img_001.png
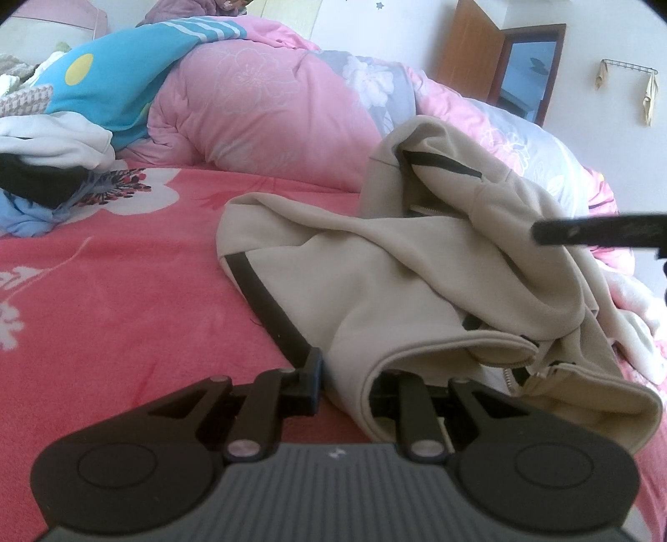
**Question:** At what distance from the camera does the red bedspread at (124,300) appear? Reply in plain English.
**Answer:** From the lens, the red bedspread at (124,300) is about 16.4 centimeters away.

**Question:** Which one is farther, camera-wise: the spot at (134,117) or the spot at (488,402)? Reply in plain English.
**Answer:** Between the spot at (488,402) and the spot at (134,117), the one that lies farther from the camera is the spot at (134,117).

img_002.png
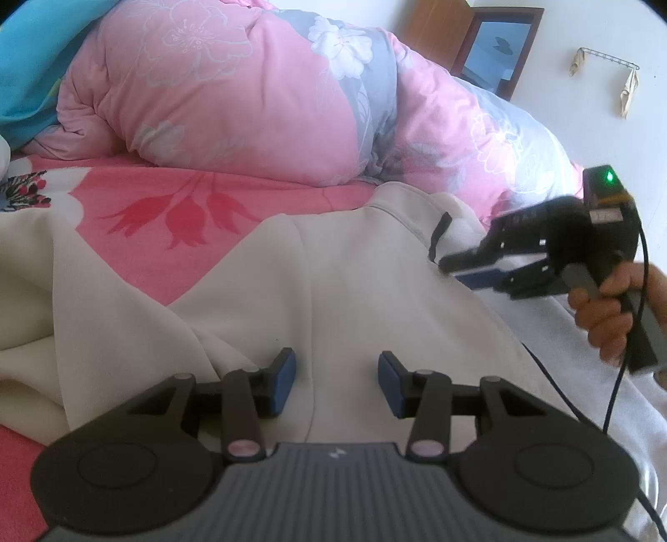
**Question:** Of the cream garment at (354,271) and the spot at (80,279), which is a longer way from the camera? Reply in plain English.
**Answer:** Of the cream garment at (354,271) and the spot at (80,279), the more remote from the camera is the cream garment at (354,271).

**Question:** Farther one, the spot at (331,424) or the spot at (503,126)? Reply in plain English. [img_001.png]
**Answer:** Ranking the spot at (331,424) and the spot at (503,126) by depth, the farther comes out as the spot at (503,126).

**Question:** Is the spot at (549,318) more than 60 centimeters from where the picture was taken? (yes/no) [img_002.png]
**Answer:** no

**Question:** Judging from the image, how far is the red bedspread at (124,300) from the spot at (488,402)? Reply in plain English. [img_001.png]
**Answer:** The vector from the red bedspread at (124,300) to the spot at (488,402) has a length of 20.0 centimeters.

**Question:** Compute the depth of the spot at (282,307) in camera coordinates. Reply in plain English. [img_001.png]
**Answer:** The estimated depth of the spot at (282,307) from the camera is 18.2 centimeters.

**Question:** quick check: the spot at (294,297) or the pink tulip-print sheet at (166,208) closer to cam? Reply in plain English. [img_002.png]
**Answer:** From the camera's viewpoint, the closer of the spot at (294,297) and the pink tulip-print sheet at (166,208) is the spot at (294,297).

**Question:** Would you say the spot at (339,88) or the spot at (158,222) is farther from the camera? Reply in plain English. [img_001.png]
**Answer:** Given the spot at (339,88) and the spot at (158,222), the farther one from the lens is the spot at (339,88).

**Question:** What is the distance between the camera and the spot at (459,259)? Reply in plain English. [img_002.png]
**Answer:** The distance between the camera and the spot at (459,259) comes out to 25.3 centimeters.

